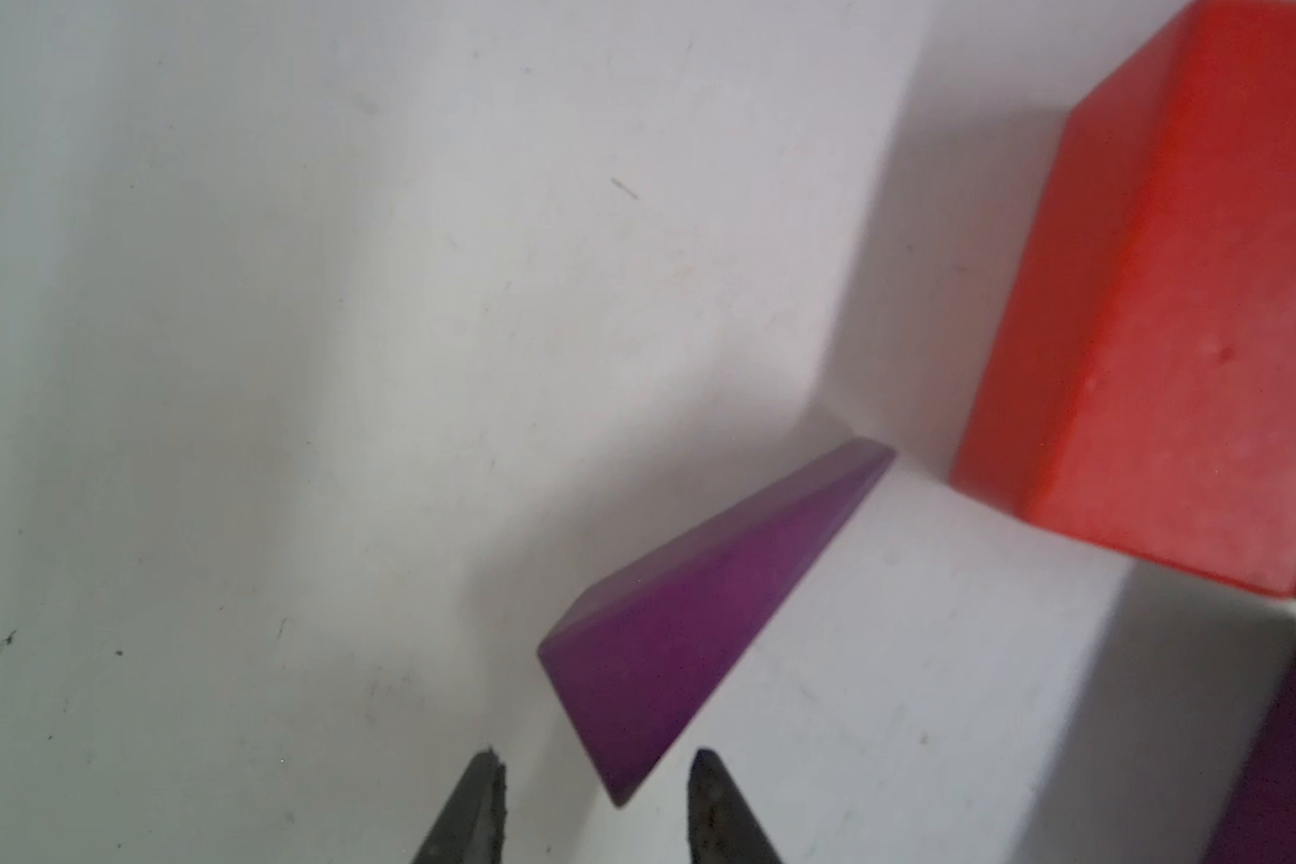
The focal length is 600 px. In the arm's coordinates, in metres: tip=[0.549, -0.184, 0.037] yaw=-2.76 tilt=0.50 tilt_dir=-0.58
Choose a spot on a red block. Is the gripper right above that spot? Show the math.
Red block: at (1259, 176)
Going straight down, the gripper lands at: (598, 780)
Error right in the picture: about 0.076 m
Error up in the picture: about 0.080 m
Picture right, in the arm's axes = (cos(yaw), sin(yaw)) = (cos(-2.76), sin(-2.76)) = (-0.928, -0.372)
Picture up, in the arm's axes = (-sin(yaw), cos(yaw)) = (0.372, -0.928)
Move = error right * picture right + error up * picture up = 0.076 * (-0.928, -0.372) + 0.080 * (0.372, -0.928) = (-0.041, -0.103) m
New position = tip + move = (0.549, -0.184) + (-0.041, -0.103) = (0.508, -0.287) m
Length of the move = sqrt((-0.041)^2 + (-0.103)^2) = 0.111 m
Lined up (within 0.02 m)? 0.111 >= 0.02, so no
